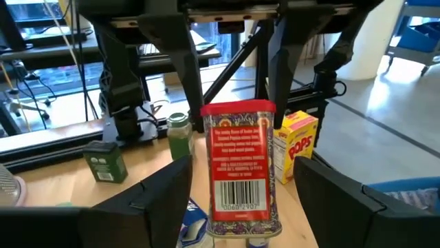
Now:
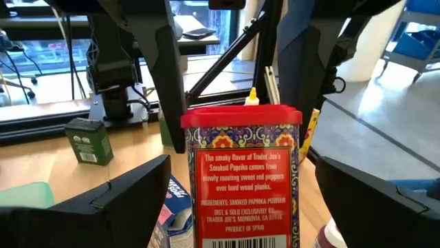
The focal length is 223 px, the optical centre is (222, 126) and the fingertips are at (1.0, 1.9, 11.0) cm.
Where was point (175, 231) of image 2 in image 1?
[189, 242]
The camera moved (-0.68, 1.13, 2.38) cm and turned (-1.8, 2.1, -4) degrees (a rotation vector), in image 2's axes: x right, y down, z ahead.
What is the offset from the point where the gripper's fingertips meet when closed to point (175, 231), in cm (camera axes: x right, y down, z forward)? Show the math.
In image 1: (189, 242)
Lens distortion: small
With the camera's turn undone = (189, 242) rotated by (1.8, -2.1, 4) degrees = (173, 231)
Parallax in x = 173 − 175 = -2 px, too small to triangulate
Depth by eye ≈ 19.2 cm
Right of the camera = (x − centre x) × depth / focal length = (175 − 222) × 19.2 / 223 = -4.0 cm
Down from the camera = (y − centre y) × depth / focal length = (231 − 126) × 19.2 / 223 = 9.0 cm
From the fingertips = (right, down, depth) − fingertips = (-4.0, 9.0, 19.2) − (1.0, 1.9, 11.0) = (-5.0, 7.1, 8.2) cm
Between the fingers? no
